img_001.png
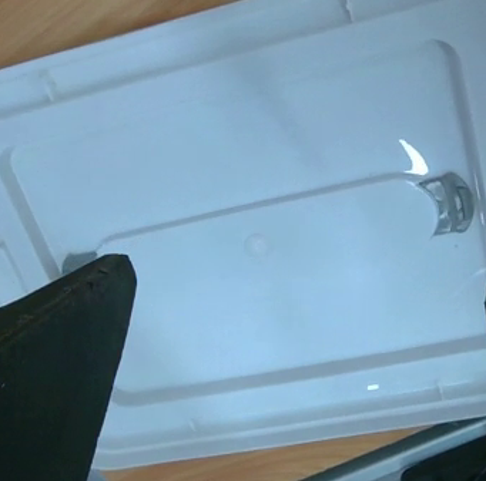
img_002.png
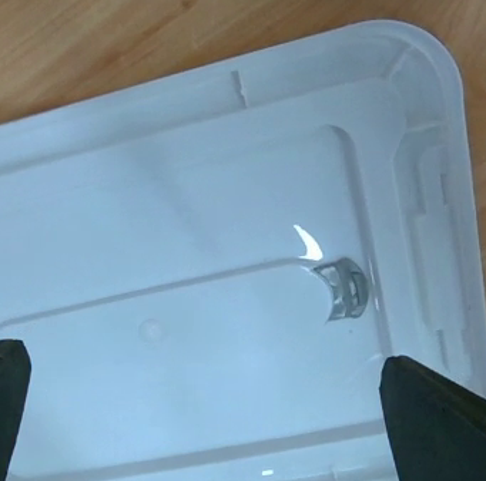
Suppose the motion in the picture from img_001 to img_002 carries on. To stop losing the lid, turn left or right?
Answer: left
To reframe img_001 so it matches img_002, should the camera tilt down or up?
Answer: up
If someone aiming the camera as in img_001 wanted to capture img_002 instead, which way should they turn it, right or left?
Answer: right
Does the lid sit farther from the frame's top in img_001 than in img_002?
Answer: no
